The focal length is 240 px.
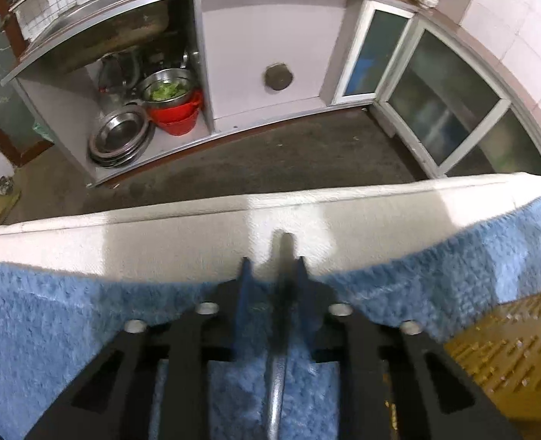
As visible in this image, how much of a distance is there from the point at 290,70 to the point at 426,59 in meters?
0.631

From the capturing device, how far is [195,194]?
35.21 inches

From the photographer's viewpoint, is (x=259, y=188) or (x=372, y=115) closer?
(x=259, y=188)

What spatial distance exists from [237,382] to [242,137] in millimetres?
1020

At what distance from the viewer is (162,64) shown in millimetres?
788

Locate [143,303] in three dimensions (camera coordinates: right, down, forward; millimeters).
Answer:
(-72, 49, 115)

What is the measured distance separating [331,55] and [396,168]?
636 mm

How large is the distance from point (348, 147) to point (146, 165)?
935 millimetres

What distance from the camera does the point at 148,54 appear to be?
785 millimetres

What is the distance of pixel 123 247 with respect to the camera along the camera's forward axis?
126 mm

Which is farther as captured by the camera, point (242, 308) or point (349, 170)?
point (349, 170)

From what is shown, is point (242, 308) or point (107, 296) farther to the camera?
point (107, 296)

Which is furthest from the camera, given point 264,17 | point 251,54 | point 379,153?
point 379,153

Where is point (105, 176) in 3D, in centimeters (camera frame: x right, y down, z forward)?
(-69.4, -17.1, 80.4)

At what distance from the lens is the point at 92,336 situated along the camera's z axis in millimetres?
102

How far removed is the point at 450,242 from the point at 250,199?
16.1 centimetres

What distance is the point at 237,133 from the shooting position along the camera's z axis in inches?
38.96

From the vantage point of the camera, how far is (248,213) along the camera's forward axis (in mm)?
146

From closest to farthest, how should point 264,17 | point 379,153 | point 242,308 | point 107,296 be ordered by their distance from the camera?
1. point 242,308
2. point 107,296
3. point 264,17
4. point 379,153

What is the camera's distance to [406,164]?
42.49 inches

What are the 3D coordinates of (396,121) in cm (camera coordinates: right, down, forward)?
(66.3, -50.6, 103.6)

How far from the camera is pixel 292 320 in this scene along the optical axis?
0.392 ft

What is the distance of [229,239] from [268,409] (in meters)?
0.100
